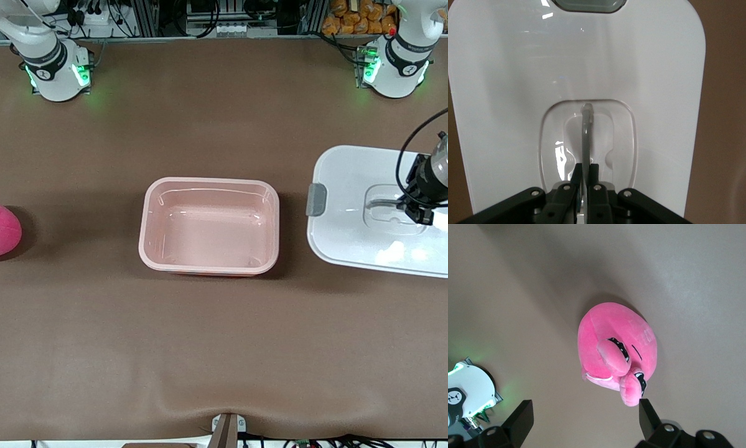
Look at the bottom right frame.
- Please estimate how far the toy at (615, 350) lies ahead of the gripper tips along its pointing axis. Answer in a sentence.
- For the fingertips to be even with the toy at (615, 350), the arm must advance 9.1 cm.
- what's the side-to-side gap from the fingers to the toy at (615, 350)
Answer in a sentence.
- To be in line with the toy at (615, 350), the fingertips should slide 3.6 cm to the right.
